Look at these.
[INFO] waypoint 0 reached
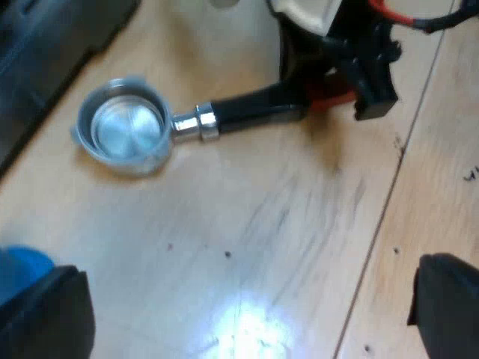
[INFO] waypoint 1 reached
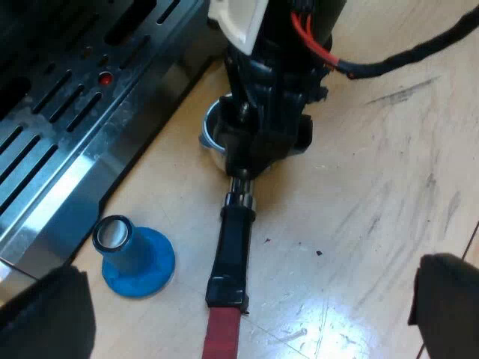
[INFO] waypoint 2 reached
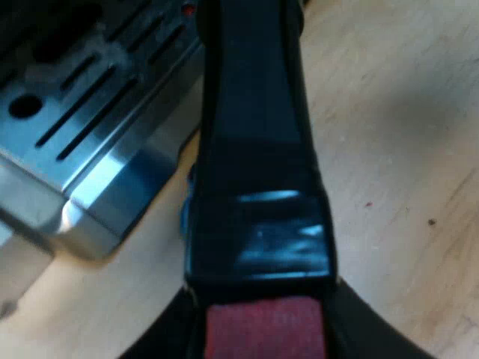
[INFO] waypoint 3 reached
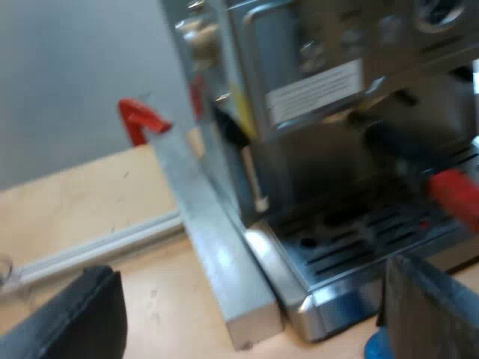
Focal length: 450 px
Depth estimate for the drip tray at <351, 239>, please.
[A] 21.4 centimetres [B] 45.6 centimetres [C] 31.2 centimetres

B

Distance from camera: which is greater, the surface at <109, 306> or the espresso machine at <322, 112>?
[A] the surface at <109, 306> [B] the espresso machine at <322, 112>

B

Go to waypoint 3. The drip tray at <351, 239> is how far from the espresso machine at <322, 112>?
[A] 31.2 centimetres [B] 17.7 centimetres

B

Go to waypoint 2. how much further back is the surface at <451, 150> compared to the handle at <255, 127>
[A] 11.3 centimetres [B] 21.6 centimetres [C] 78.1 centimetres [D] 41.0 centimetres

B

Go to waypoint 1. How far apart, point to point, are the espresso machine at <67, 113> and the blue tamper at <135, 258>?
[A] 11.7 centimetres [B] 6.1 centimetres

A

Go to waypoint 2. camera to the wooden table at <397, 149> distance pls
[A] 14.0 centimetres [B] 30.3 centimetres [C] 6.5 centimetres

B

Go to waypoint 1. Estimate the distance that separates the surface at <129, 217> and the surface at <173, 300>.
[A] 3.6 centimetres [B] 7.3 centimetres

B

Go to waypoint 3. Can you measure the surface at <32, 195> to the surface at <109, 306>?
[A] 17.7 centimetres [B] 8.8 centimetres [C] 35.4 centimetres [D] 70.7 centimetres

D

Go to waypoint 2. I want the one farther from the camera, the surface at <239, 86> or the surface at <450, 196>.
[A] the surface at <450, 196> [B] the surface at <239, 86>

A

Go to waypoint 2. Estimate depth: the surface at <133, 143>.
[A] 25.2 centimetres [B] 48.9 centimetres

A

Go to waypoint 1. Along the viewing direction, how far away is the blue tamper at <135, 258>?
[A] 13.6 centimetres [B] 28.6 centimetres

B

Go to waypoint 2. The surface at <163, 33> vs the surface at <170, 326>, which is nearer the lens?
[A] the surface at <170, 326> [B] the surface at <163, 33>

A

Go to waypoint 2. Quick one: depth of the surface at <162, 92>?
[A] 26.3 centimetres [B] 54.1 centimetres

A

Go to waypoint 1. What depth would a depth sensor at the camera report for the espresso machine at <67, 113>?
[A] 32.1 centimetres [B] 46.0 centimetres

A

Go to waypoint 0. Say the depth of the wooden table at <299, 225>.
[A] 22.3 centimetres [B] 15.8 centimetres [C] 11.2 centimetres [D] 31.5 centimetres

D

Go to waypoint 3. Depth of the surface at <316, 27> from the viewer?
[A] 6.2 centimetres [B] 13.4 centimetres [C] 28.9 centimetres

C

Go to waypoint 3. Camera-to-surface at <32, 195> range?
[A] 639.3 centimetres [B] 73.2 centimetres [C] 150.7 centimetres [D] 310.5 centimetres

B

